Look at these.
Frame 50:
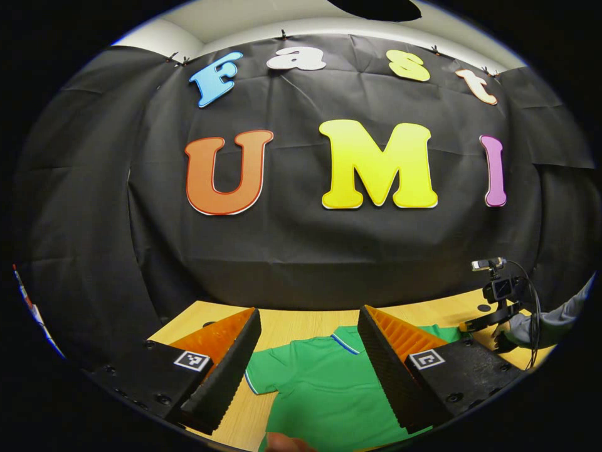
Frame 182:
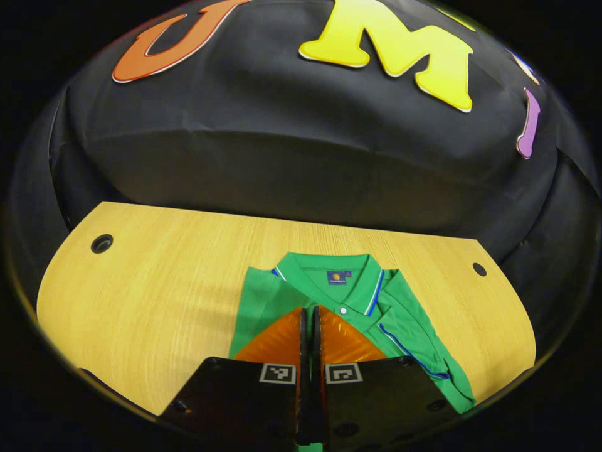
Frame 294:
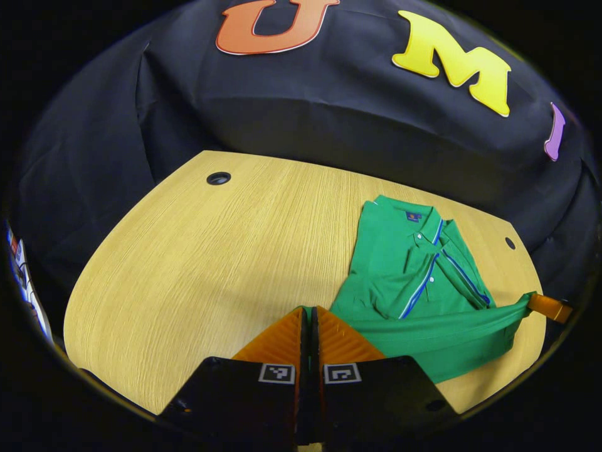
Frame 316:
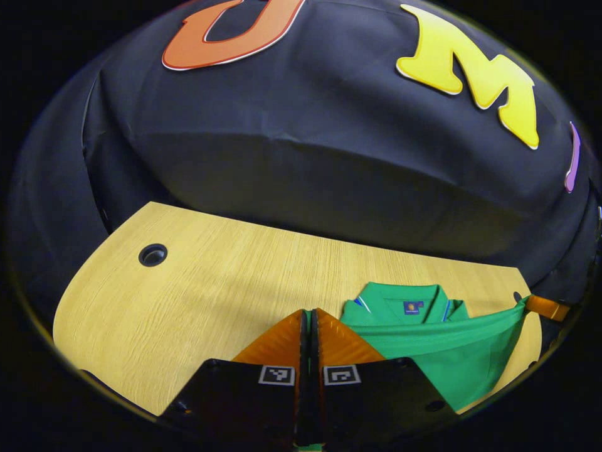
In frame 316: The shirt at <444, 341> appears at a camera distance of 176mm.
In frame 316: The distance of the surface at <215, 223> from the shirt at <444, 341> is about 442mm.
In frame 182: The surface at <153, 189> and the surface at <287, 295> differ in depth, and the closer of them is the surface at <287, 295>.
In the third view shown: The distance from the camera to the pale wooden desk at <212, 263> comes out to 253mm.
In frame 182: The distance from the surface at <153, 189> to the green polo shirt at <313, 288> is 374mm.
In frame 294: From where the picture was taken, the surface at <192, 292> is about 217mm away.
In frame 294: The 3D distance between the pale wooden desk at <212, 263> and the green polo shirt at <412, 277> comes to 285mm.
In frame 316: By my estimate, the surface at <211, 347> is 171mm from the camera.
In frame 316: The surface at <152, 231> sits 304mm from the camera.
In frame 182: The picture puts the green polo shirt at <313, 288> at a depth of 249mm.
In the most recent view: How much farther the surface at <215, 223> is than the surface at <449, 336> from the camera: 176mm.
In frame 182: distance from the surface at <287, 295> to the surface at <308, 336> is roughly 123mm
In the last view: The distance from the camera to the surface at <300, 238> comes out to 356mm.
